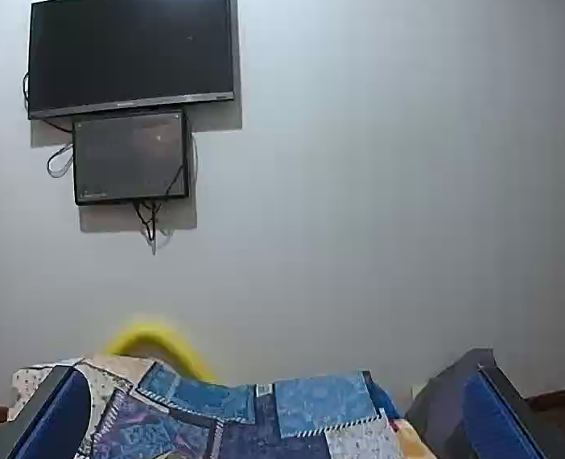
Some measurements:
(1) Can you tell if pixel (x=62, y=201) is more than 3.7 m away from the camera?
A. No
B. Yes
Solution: A. No
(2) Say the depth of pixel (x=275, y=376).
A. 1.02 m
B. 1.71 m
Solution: B. 1.71 m
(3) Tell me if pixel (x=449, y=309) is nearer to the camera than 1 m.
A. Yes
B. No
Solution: B. No
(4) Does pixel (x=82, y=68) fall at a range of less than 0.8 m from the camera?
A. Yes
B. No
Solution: B. No
